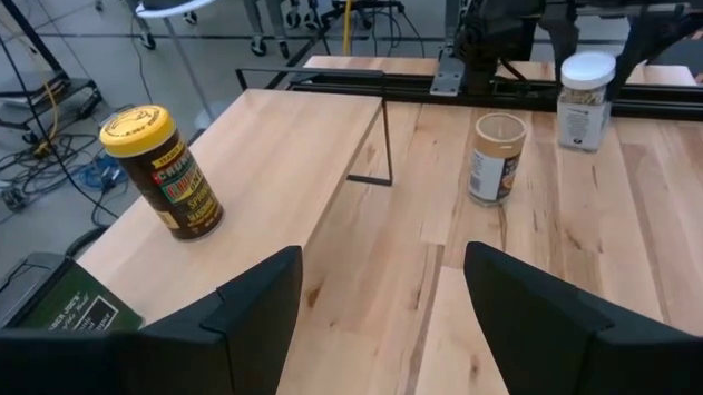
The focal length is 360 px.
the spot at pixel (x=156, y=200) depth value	27.9 cm
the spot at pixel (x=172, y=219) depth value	29.4 cm
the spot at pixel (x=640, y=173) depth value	49.5 cm
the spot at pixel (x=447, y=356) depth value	35.8 cm
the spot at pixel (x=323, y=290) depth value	43.1 cm
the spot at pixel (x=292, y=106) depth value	45.0 cm
